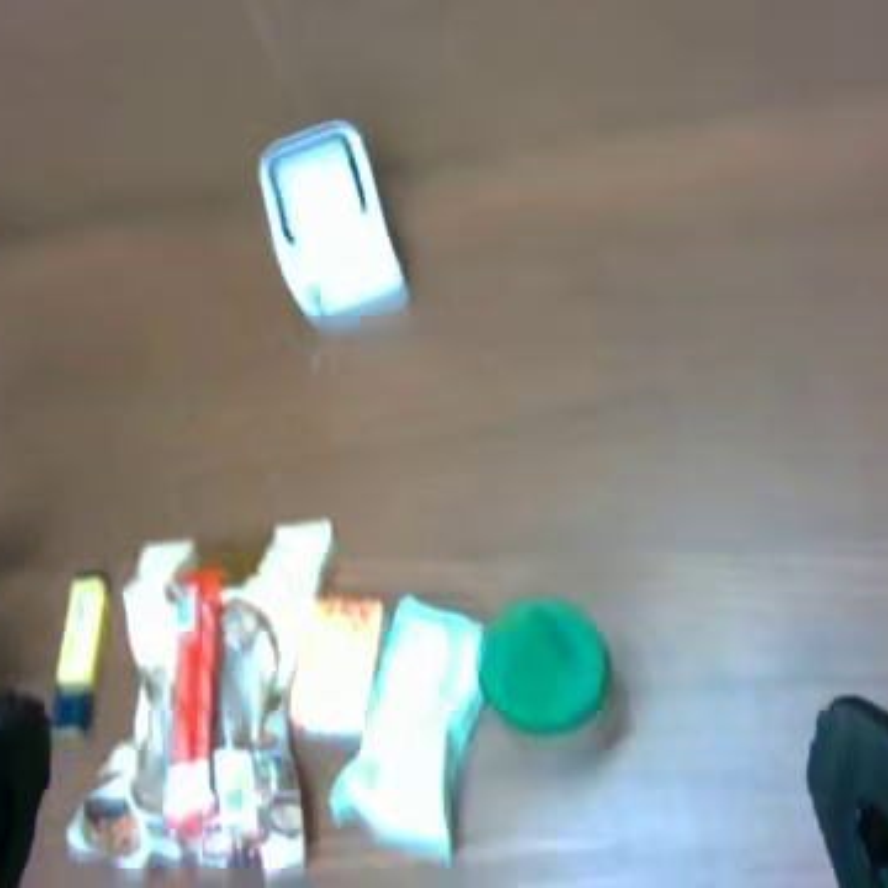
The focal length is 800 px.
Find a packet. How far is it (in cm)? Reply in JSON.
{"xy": [393, 793], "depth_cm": 45.9}
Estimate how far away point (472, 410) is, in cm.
60.2
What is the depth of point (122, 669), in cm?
57.9
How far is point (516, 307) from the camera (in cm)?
64.1
